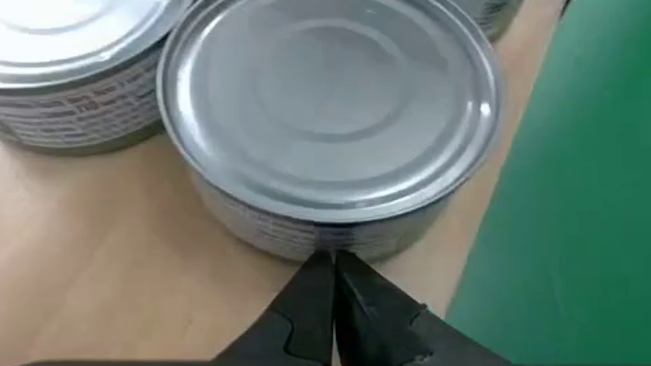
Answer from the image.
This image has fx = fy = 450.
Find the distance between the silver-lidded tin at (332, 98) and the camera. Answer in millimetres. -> 110 mm
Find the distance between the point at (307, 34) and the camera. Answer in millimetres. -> 118 mm
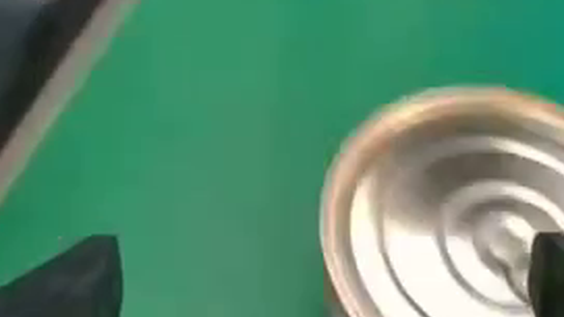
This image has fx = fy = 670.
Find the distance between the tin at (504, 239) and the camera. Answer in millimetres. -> 155 mm
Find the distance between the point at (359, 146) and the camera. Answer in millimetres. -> 167 mm
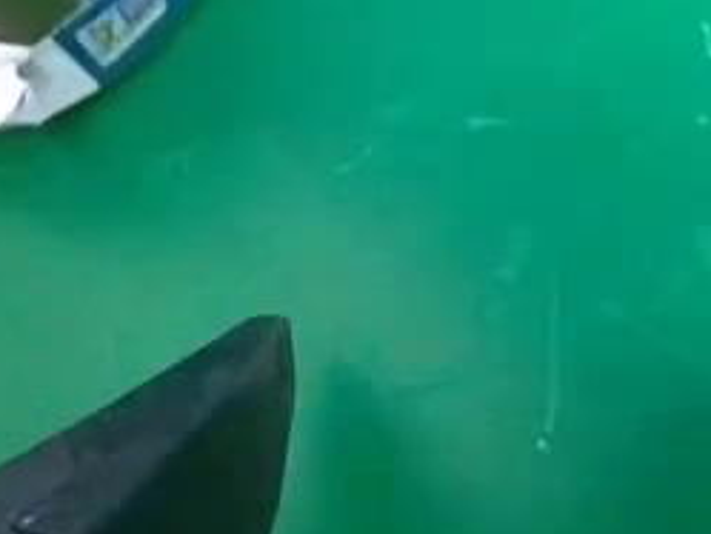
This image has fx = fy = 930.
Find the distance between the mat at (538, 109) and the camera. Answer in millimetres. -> 128 mm
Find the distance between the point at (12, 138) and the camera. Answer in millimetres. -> 148 mm
